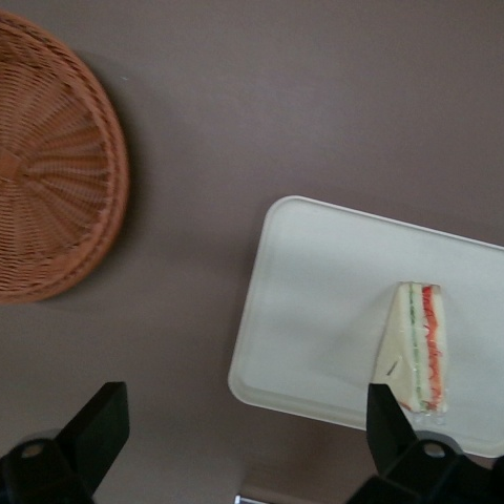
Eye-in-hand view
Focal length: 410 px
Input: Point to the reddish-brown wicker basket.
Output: <15, 158>
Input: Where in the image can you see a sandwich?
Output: <419, 341>
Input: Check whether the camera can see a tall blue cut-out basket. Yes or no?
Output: No
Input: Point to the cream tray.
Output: <311, 305>
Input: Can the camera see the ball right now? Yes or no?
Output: No
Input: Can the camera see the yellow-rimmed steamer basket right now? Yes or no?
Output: No
